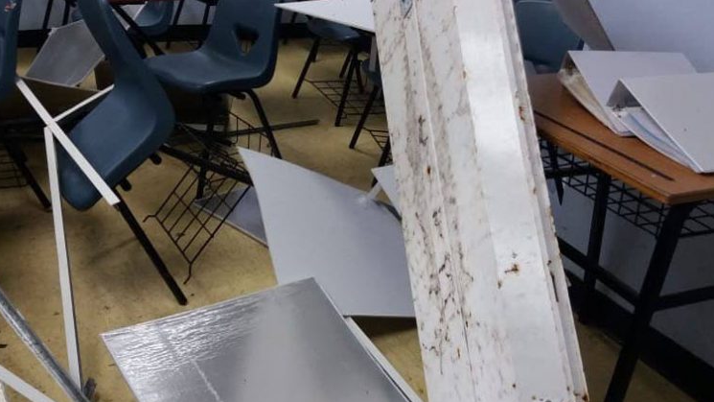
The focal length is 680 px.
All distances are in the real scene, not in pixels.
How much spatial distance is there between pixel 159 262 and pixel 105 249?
40 cm

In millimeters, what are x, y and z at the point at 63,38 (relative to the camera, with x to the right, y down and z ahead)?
(-1376, -760, 3155)

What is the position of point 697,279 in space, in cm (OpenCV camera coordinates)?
(90, 21, 183)

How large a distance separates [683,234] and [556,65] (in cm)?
99

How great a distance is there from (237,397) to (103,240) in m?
1.19

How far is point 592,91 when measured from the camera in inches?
51.1

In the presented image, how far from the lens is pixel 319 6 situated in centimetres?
220

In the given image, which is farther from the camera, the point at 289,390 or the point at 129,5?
the point at 129,5

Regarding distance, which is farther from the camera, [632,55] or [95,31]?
[95,31]

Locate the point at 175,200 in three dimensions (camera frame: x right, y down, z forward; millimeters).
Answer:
(-744, -4, 2787)

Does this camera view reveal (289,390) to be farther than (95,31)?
No

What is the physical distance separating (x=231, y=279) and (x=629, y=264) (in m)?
1.24

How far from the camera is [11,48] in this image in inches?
95.7

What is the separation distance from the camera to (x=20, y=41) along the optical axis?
483 centimetres

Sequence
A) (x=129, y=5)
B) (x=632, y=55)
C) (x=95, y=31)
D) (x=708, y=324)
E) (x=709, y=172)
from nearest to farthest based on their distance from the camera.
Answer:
(x=709, y=172) < (x=632, y=55) < (x=708, y=324) < (x=95, y=31) < (x=129, y=5)

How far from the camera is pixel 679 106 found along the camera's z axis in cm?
121

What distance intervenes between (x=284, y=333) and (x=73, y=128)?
4.20 ft

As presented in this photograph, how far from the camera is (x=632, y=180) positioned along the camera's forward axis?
1.09 m

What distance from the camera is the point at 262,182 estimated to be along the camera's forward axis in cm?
213

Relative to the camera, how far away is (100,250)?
2.39m

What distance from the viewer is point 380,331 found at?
204 cm

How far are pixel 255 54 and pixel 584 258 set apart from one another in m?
1.79

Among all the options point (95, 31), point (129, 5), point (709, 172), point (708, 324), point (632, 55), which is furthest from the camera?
point (129, 5)
